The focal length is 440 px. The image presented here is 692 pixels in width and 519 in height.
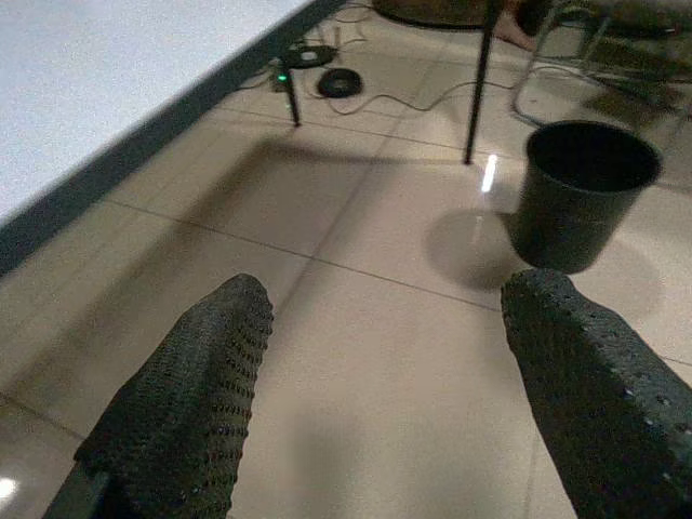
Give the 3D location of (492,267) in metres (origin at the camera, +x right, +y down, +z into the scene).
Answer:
(0.333, 0.019, 1.014)

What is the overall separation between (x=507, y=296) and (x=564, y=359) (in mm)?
29

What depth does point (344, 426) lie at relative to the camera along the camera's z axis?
2.662 feet

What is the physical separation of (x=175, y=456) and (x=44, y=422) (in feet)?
3.38

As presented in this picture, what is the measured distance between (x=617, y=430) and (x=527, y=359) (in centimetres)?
2.9

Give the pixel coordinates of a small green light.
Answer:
(283,77)

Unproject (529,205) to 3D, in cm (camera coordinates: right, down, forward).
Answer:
(38.2, -11.2, 92.6)

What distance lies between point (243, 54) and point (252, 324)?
19.6 centimetres

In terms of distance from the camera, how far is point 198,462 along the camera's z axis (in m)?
0.06

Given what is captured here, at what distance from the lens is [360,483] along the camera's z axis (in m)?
0.75

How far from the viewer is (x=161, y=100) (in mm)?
213

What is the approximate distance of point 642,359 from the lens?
0.205 ft

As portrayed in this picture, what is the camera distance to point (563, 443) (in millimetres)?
73

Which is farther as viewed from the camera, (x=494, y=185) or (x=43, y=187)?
(x=494, y=185)

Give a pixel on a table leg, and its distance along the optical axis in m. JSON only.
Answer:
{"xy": [478, 81], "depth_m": 1.081}

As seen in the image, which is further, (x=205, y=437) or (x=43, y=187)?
(x=43, y=187)

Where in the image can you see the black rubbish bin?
(584,189)

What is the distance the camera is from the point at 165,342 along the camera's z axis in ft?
0.24

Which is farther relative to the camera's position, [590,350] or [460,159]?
[460,159]

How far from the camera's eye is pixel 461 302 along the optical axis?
95.9cm
